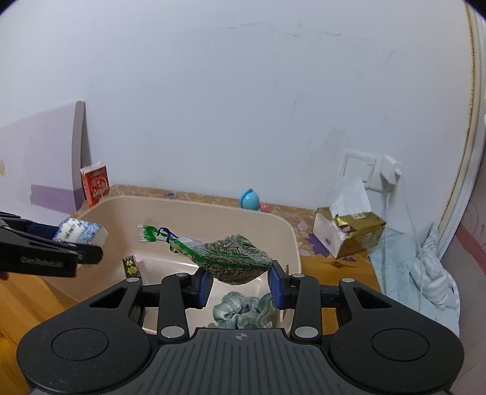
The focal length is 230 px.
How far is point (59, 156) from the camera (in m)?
0.566
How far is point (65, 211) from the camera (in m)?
0.631
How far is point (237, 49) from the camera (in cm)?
43.0
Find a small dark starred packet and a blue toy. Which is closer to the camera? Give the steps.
Small dark starred packet: pixel (131, 266), depth: about 32.5 cm
Blue toy: pixel (250, 199), depth: about 49.5 cm
Depths: 32.5 < 49.5
Closer to the camera: small dark starred packet
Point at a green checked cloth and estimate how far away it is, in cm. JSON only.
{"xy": [243, 311], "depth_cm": 27.3}
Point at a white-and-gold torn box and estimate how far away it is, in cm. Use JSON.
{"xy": [349, 234], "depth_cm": 39.5}
